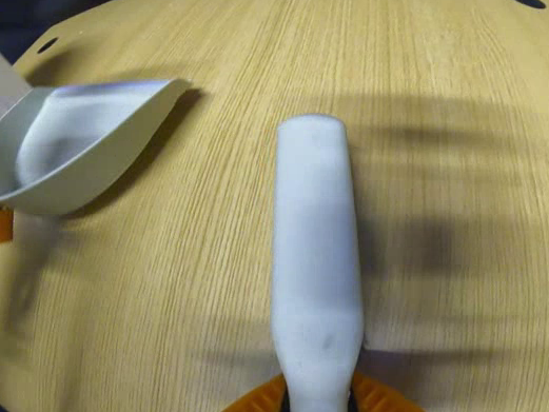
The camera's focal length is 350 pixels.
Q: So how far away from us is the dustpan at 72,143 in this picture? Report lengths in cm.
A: roughly 24.3 cm
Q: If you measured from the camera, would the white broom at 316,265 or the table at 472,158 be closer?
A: the white broom
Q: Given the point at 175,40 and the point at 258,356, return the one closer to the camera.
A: the point at 258,356
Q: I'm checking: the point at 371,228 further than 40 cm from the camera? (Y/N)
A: N
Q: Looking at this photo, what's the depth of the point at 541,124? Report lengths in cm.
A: roughly 17.2 cm
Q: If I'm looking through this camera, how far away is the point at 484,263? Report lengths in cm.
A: roughly 14.4 cm
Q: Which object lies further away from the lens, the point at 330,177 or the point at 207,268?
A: the point at 207,268
